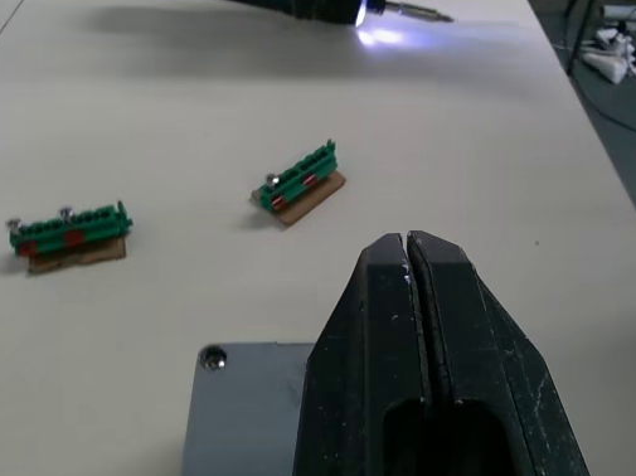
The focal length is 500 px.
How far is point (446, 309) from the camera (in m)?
0.07
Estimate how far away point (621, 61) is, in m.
1.47
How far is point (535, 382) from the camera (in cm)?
6.2
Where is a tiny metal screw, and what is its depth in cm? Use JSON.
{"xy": [213, 355], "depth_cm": 14.6}
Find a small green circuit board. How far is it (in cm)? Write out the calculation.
Position in the image: (320, 165)
Edge pixels: (260, 205), (334, 155)
Apparent size = √((334 - 260)² + (205 - 155)²) = 89 px
Physical size ≈ 4.5 cm
Distance from the camera = focal length × physical size / apparent size = 500 × 4.5 / 89 = 25.3 cm
